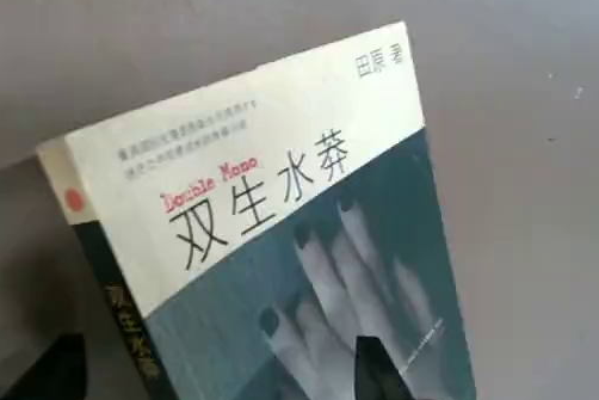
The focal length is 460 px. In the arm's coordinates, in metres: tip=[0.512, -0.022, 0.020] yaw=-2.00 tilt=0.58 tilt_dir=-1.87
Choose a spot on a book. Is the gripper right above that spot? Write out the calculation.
Book: at (252, 213)
Where the gripper would land: (223, 343)
Error right in the image ≈ 0.005 m
Error up in the image ≈ 0.045 m
Image right, in the arm's axes = (cos(yaw), sin(yaw)) = (cos(-2.00), sin(-2.00)) = (-0.416, -0.909)
Image up, in the arm's axes = (-sin(yaw), cos(yaw)) = (0.909, -0.416)
Move = error right · image right + error up · image up = 0.005 · (-0.416, -0.909) + 0.045 · (0.909, -0.416) = (0.039, -0.023) m
Target = tip + move = (0.512, -0.022) + (0.039, -0.023) = (0.551, -0.045) m
Distance to move = √(0.039² + (-0.023)²) = 0.045 m
Lined up (within 0.02 m)? 0.045 ≥ 0.02, so no
